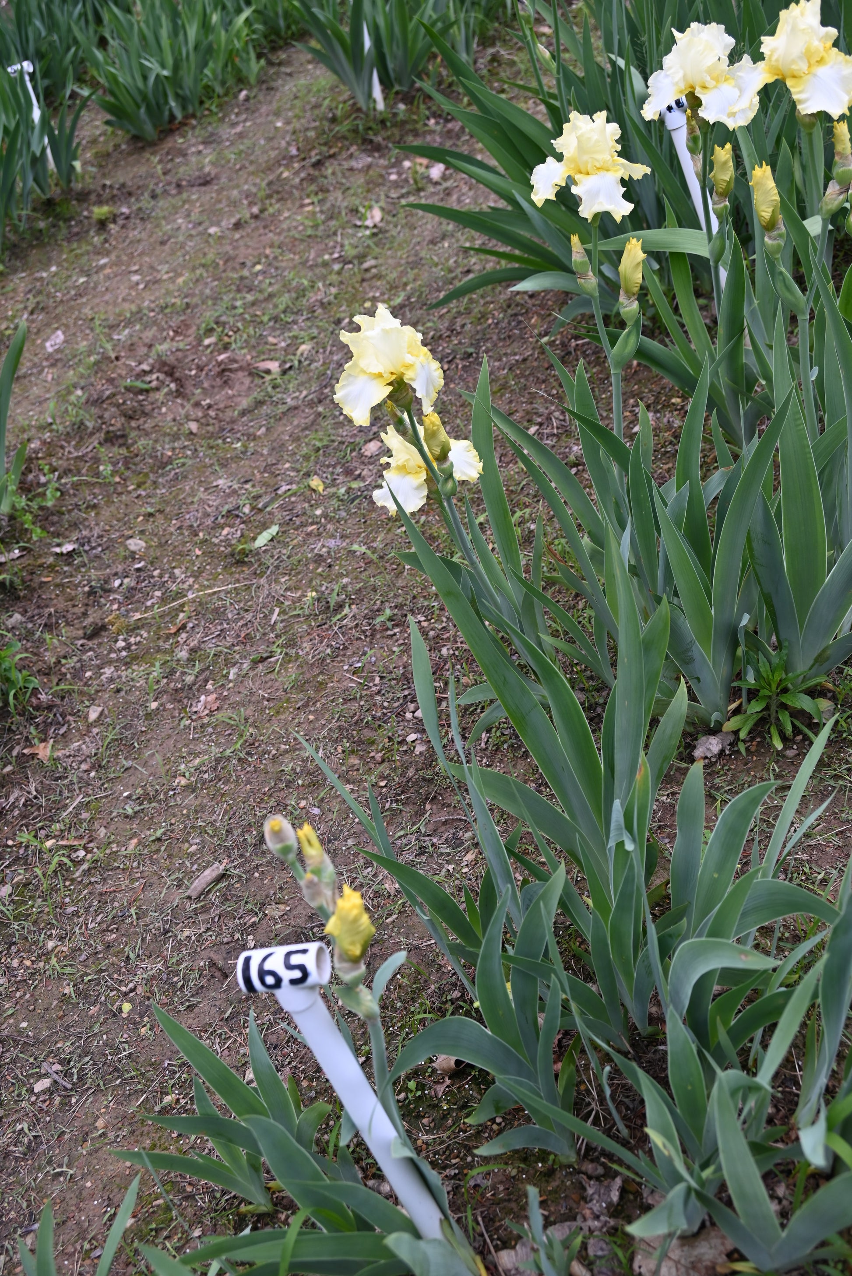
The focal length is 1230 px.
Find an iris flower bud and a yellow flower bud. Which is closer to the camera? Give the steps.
Iris flower bud: at (630, 279), depth ≈ 146.4 cm
Yellow flower bud: at (351, 925), depth ≈ 101.5 cm
Depths: 101.5 < 146.4
Answer: yellow flower bud
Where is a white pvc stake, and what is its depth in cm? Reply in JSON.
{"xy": [337, 1063], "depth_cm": 108.9}
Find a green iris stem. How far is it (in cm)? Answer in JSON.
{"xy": [605, 338], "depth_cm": 155.1}
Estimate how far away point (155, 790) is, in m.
2.007
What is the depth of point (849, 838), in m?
1.507
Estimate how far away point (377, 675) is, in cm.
203.4
